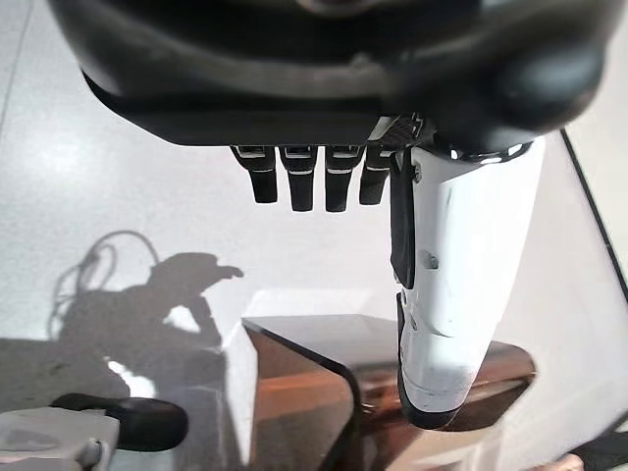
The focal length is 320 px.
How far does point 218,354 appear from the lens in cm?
55.8

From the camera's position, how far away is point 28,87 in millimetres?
524

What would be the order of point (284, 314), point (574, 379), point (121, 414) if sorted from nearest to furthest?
point (121, 414) → point (284, 314) → point (574, 379)

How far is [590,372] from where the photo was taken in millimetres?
1166

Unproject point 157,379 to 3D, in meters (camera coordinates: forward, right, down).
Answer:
(0.507, -0.260, 0.234)

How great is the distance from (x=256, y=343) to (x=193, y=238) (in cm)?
22.5

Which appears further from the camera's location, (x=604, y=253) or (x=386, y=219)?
(x=604, y=253)

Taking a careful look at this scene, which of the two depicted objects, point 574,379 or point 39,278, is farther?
point 574,379

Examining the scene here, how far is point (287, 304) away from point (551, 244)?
3.726 ft

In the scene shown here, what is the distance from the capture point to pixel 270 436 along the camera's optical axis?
0.566m

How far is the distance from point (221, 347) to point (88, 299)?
0.717 feet

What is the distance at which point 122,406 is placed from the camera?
457 mm

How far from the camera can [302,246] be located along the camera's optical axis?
0.687m

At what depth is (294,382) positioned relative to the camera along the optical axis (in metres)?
0.608

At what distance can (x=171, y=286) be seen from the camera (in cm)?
55.1

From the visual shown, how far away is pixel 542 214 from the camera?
1249 mm

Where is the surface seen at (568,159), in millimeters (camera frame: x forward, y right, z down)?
(1454, 1128, -328)

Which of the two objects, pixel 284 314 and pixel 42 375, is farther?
pixel 284 314

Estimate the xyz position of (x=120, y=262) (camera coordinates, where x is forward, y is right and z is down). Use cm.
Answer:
(52.4, -32.9, 5.1)

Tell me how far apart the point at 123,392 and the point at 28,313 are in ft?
0.571

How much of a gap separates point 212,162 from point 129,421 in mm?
450

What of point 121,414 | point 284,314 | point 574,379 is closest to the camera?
point 121,414

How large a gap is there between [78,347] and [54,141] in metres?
0.332
